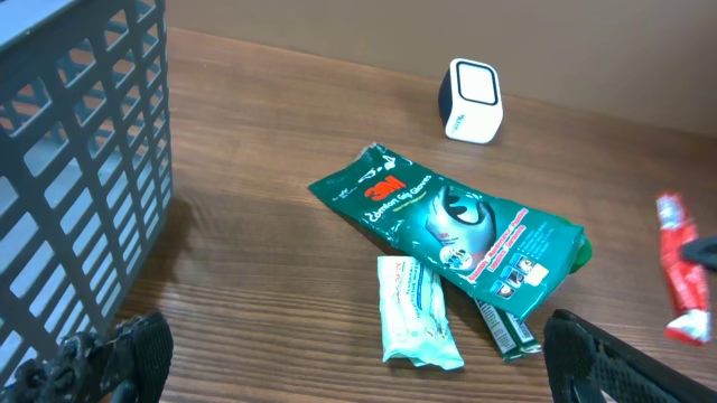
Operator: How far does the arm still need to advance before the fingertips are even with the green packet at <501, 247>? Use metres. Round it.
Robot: Approx. 0.24 m
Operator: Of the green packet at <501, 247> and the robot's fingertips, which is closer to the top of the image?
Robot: The green packet at <501, 247>
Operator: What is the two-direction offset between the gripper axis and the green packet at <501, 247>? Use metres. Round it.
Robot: 0.14 m to the right, 0.13 m down
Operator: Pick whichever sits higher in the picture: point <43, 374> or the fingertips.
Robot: The fingertips
